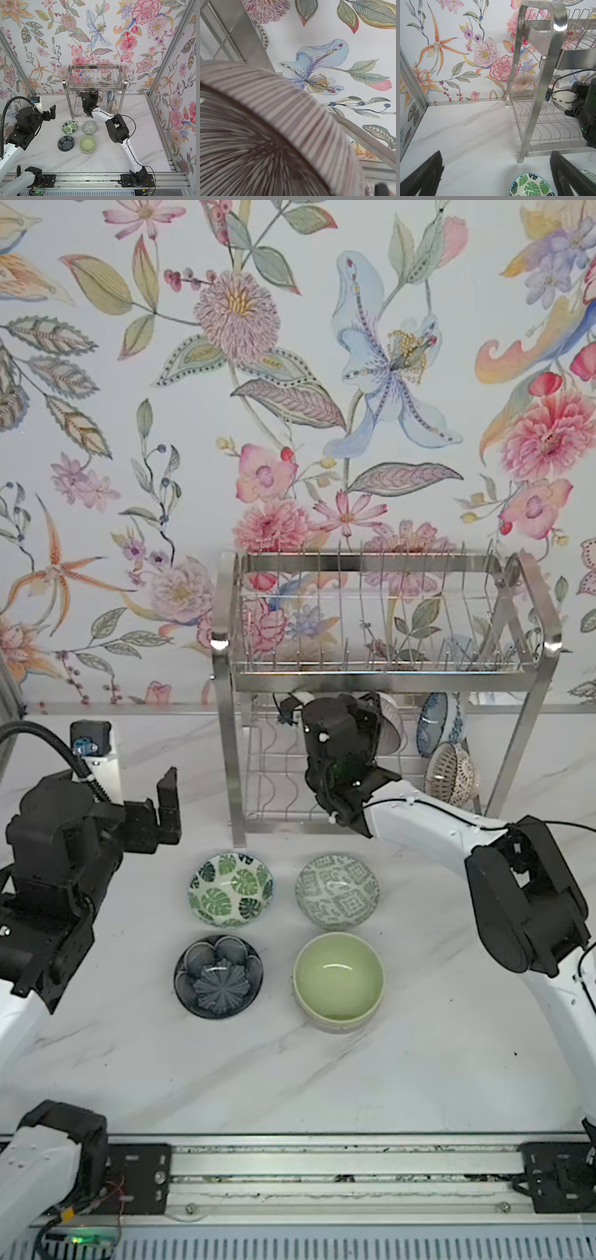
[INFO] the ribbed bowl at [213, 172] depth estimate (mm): 140
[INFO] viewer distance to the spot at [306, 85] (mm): 461
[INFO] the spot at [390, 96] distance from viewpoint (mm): 417
